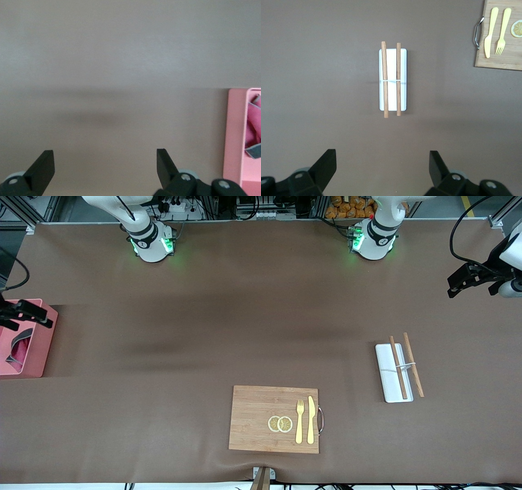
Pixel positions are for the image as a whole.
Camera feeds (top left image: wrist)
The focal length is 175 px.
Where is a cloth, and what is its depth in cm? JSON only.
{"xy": [253, 131], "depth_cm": 53.3}
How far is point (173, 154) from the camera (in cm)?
57.4
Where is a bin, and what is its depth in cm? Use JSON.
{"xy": [235, 133], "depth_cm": 49.7}
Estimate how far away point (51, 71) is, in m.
0.581
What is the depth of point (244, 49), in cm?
53.3
